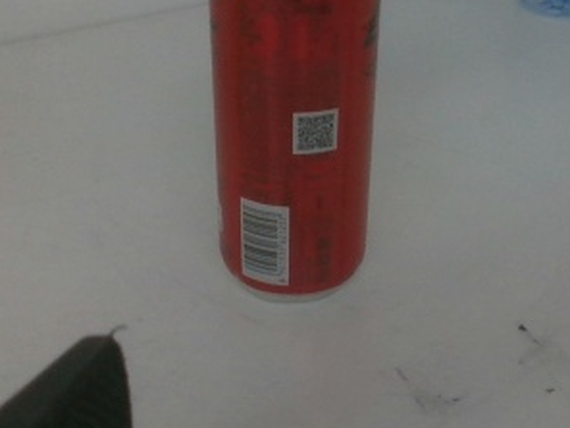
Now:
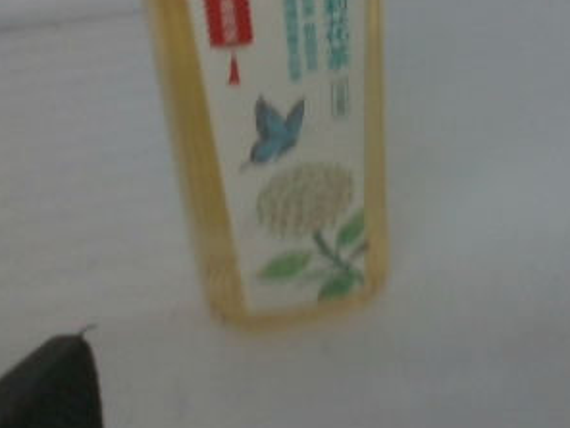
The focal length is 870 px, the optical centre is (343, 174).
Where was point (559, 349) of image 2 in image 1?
out of view
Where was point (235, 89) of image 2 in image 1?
out of view
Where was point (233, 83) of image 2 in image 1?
out of view
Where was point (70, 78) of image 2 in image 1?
out of view
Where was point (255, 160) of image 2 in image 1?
out of view
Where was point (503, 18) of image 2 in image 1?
out of view
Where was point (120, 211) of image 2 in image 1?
out of view
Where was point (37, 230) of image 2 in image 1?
out of view
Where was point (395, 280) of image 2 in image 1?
out of view
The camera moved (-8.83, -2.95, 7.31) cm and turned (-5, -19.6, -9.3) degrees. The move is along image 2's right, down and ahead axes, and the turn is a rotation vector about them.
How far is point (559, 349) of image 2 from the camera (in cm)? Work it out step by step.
Match in image 1: out of view, so can't triangulate
Depth ≈ 26.4 cm
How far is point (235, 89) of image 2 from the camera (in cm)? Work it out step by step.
Match in image 1: out of view, so can't triangulate
Depth ≈ 21.3 cm
